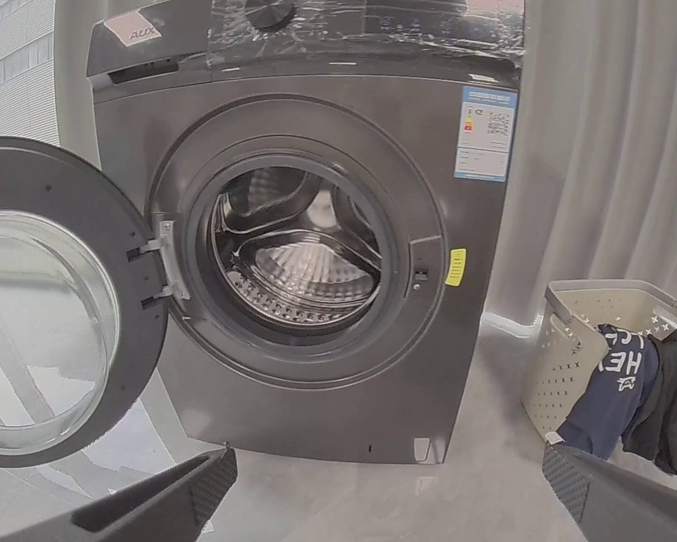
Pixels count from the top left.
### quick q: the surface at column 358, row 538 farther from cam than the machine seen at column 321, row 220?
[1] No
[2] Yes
[1] No

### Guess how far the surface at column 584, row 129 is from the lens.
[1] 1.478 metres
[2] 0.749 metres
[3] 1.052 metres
[2] 0.749 metres

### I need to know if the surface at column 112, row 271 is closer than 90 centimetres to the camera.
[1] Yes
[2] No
[1] Yes

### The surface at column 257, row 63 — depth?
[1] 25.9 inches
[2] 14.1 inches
[2] 14.1 inches

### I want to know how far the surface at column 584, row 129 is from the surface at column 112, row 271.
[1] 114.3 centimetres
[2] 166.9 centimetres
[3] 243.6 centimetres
[1] 114.3 centimetres

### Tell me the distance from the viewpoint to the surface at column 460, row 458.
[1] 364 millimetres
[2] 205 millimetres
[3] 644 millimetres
[3] 644 millimetres

